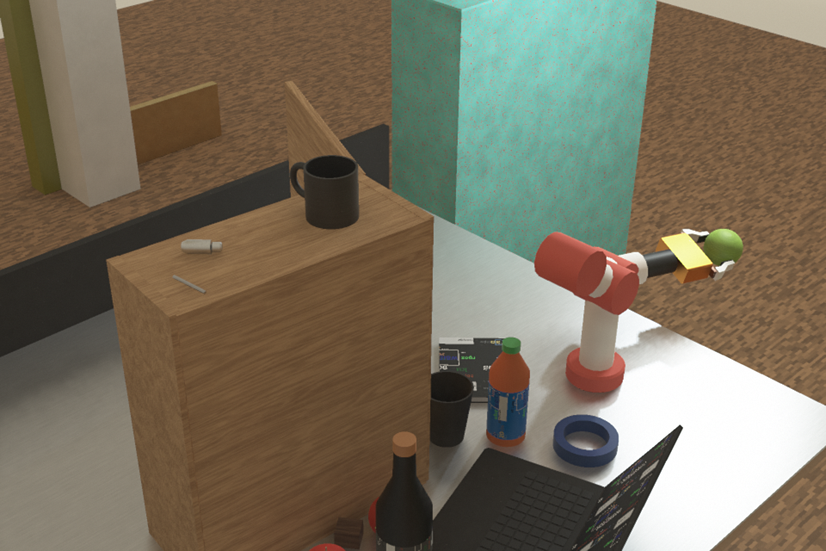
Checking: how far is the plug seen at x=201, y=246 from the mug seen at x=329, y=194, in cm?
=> about 18 cm
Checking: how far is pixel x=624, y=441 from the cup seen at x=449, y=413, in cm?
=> about 31 cm
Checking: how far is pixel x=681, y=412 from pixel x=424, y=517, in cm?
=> about 67 cm
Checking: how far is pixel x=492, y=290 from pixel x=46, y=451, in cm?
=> about 92 cm
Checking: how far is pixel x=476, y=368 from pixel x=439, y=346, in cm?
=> about 11 cm
